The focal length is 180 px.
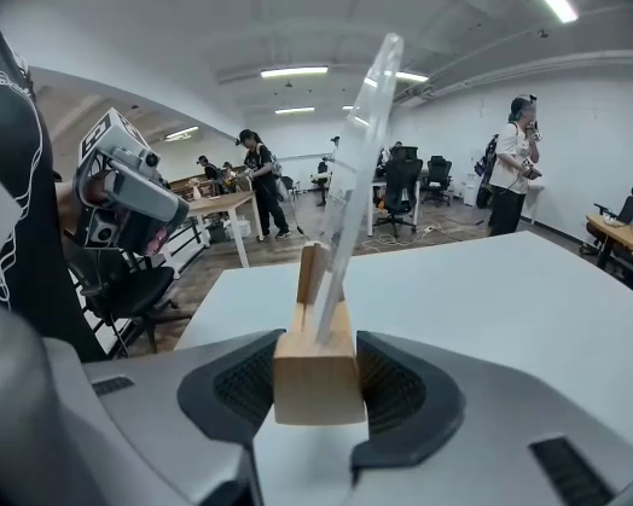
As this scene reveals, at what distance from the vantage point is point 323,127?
17.648ft

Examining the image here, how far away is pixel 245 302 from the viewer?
0.989ft

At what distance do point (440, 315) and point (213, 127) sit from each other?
16.622 feet

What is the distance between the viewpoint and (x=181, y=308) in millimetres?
1429

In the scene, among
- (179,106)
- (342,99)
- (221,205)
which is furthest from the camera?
(342,99)

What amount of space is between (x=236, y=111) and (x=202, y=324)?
676.8 cm

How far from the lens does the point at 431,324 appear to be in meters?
0.21

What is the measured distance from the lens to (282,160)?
590.2 cm

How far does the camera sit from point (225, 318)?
0.27 metres

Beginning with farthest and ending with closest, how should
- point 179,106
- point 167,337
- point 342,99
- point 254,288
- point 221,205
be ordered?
point 342,99, point 179,106, point 221,205, point 167,337, point 254,288

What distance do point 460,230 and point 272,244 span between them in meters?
2.98

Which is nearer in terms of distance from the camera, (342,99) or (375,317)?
(375,317)

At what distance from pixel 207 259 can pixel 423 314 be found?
2.68 metres

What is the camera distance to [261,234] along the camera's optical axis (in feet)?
8.63

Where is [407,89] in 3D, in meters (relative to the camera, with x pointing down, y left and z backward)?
(-4.993, -2.738, -3.994)

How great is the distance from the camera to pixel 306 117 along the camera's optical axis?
523.4 centimetres

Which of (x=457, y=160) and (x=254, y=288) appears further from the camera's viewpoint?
(x=457, y=160)

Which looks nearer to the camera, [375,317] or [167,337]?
[375,317]

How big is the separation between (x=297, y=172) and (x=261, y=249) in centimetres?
444.4

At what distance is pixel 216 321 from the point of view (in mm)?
264

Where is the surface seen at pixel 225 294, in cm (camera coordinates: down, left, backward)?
(7.8, 17.3, -32.4)

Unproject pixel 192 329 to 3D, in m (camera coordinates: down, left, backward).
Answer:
(0.122, 0.198, -0.250)

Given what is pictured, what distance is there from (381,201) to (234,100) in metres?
5.68
